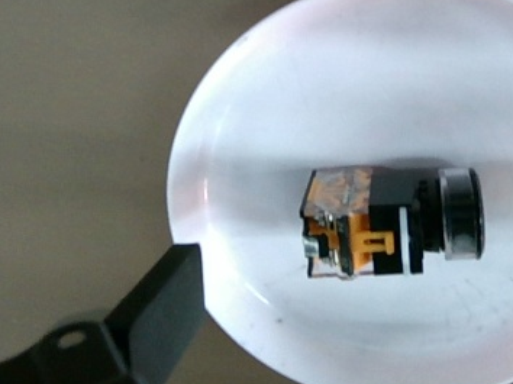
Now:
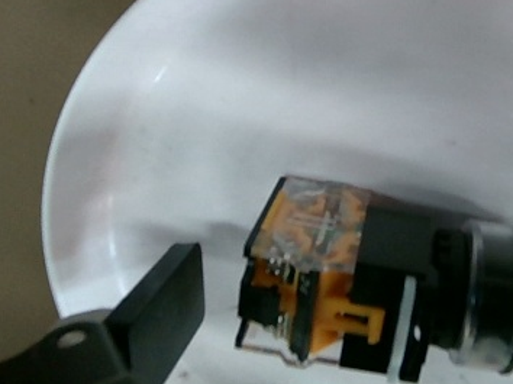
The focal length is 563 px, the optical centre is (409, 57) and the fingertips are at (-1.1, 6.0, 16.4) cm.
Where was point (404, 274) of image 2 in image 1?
[398, 206]
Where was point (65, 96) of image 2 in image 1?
[168, 155]
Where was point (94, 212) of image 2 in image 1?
[199, 217]
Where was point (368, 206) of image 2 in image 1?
[372, 175]
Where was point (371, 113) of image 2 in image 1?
[361, 115]
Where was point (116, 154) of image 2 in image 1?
[205, 179]
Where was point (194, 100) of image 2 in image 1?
[247, 134]
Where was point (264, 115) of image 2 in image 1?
[293, 132]
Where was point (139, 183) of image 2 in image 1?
[222, 193]
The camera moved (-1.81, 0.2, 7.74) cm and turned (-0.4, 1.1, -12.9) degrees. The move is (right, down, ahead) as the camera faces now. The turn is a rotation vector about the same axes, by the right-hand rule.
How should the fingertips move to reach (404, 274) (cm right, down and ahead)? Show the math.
In image 1: (398, 206)
Lens distortion: small
Without the rotation = (398, 206) rotated by (0.4, -1.1, 12.9) degrees = (355, 195)
Parallax in y = 195 - 274 = -79 px
Pixels from centre = 195 - 57 = 138 px
Depth = (focal length × move down - pixels from centre × move ahead) / parallax = (563 × 0.2 - 138 × 7.74) / (-79) = (112.6 - 1068.12) / (-79) = -955.52 / (-79) = 12.1 cm
Right of the camera = (x - centre x) × depth / focal length = (404 - 409) × 12.1 / 563 = -0.1 cm
Down from the camera = (y - centre y) × depth / focal length = (274 - 57) × 12.1 / 563 = 4.7 cm
Offset = (right, down, depth) - fingertips = (-0.1, 4.7, 12.1) - (-1.1, 6.0, 16.4) = (1.0, -1.3, -4.3) cm
Is that point where the fingertips would close? maybe
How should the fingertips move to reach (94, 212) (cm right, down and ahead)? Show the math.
In image 1: (199, 217)
Lens distortion: small
Without the rotation = (199, 217) rotated by (0.4, -1.1, 12.9) degrees = (157, 162)
Parallax in x = 157 - 94 = 63 px
Pixels from centre = 157 - 409 = -252 px
Depth = (focal length × move right - pixels from centre × move ahead) / parallax = (563 × (-1.81) - (-252) × 7.74) / 63 = (-1019.03 - (-1950.48)) / 63 = 931.45 / 63 = 14.8 cm
Right of the camera = (x - centre x) × depth / focal length = (94 - 409) × 14.8 / 563 = -8.3 cm
Down from the camera = (y - centre y) × depth / focal length = (212 - 57) × 14.8 / 563 = 4.1 cm
Offset = (right, down, depth) - fingertips = (-8.3, 4.1, 14.8) - (-1.1, 6.0, 16.4) = (-7.2, -1.9, -1.6) cm
Is that point where the fingertips would close? no
